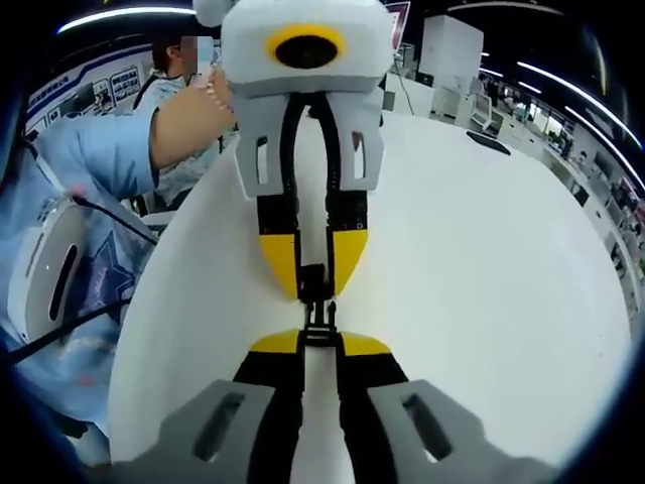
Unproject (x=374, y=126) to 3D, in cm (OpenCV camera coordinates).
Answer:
(3.1, -6.6, 10.9)

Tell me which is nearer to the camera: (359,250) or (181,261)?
(359,250)

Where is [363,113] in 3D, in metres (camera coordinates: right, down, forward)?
(0.024, -0.072, 0.105)

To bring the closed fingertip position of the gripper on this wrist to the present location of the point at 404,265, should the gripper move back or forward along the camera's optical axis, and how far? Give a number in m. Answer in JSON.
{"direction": "forward", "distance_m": 0.041}

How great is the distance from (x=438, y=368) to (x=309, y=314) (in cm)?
10.2

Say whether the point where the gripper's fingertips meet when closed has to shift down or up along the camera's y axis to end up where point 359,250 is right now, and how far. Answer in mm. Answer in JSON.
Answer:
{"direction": "up", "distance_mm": 48}

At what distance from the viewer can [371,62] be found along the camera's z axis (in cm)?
7.2

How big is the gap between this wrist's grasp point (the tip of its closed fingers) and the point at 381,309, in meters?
0.036

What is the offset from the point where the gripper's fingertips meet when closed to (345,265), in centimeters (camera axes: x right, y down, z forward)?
(0.4, -3.8, 0.8)

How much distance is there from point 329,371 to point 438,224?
182mm

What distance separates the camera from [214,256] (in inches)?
6.64

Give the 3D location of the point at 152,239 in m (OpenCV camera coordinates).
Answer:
(-0.243, 0.000, 0.235)

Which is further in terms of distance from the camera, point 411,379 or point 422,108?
point 422,108

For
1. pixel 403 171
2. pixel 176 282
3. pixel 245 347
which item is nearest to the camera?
pixel 245 347

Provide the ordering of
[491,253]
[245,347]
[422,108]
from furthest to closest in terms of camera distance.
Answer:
1. [422,108]
2. [491,253]
3. [245,347]

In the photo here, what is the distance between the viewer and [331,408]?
0.097 m

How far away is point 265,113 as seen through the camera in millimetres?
102

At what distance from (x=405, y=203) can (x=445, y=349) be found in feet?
0.529

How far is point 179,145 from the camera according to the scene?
21.1cm

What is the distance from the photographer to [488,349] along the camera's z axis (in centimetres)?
11.4

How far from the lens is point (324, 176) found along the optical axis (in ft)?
0.837

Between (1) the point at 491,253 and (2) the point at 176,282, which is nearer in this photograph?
(2) the point at 176,282

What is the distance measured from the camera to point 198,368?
0.346ft

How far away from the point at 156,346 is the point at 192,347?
3.6cm

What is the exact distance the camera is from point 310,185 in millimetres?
242

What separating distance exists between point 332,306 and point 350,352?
0.057 meters

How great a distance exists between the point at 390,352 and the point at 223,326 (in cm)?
11.1
